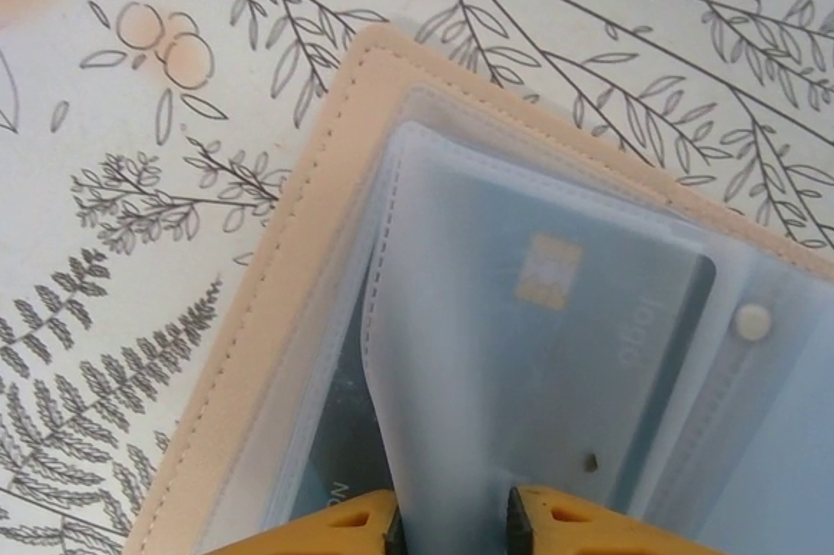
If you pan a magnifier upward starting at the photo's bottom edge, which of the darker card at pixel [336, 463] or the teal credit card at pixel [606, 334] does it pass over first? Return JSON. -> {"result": "the darker card"}
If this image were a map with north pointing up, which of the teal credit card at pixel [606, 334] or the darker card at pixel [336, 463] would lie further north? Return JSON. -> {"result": "the teal credit card"}
